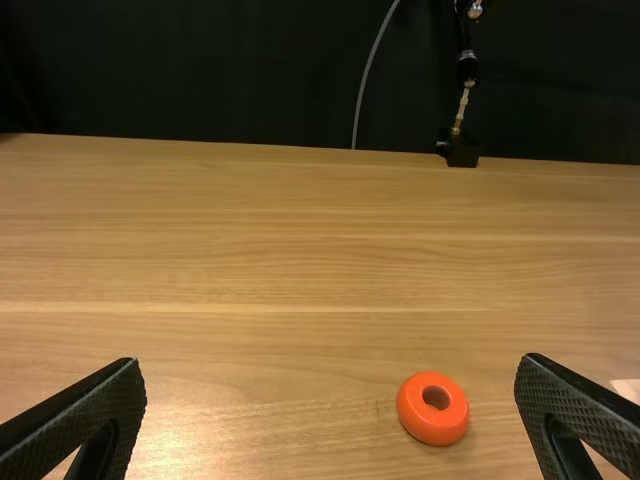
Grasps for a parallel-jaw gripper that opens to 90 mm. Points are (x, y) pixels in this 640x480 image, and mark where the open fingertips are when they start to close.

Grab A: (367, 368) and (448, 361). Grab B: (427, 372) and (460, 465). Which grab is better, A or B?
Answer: B

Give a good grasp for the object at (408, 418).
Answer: [[381, 389], [482, 444]]

